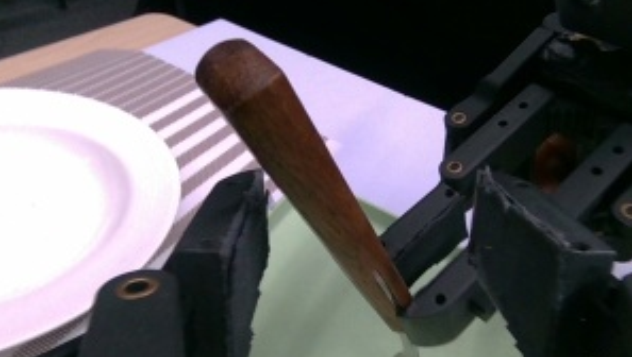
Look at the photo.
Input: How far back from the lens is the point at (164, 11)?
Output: 1.505 meters
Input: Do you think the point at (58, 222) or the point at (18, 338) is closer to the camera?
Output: the point at (18, 338)
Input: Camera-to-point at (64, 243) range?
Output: 0.273 meters
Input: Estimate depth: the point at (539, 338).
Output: 0.072 meters
